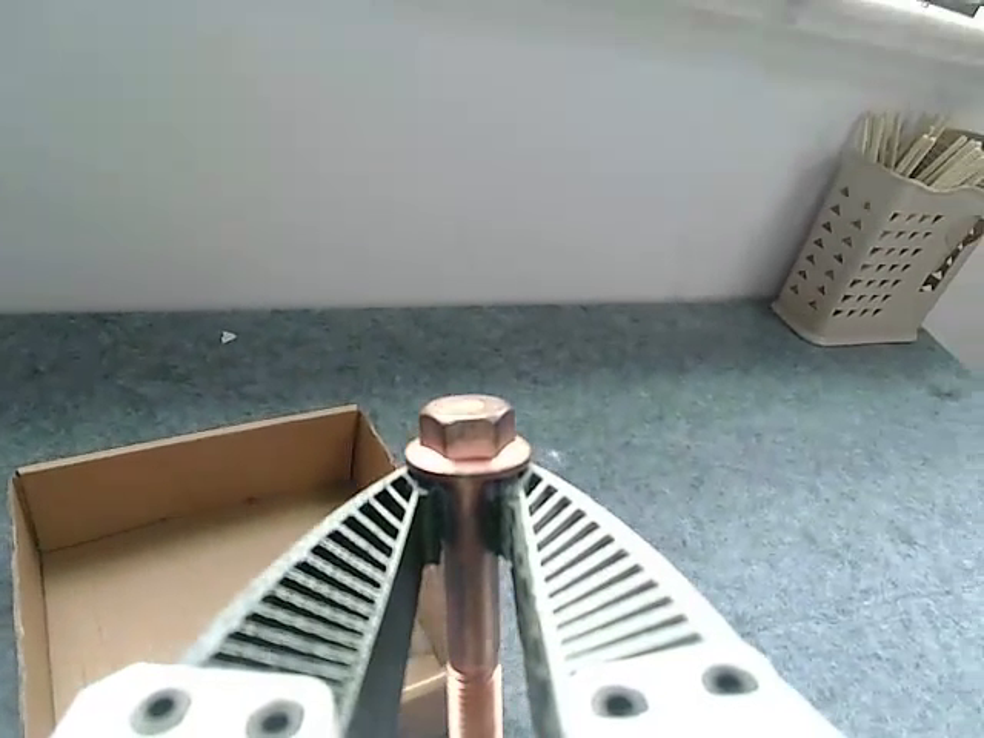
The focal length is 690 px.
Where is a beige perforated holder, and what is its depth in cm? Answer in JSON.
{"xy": [889, 232], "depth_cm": 56.3}
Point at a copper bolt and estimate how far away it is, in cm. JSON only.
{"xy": [469, 446], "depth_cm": 12.0}
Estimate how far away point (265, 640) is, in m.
0.086
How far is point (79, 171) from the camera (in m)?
0.395
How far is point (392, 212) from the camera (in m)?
0.480
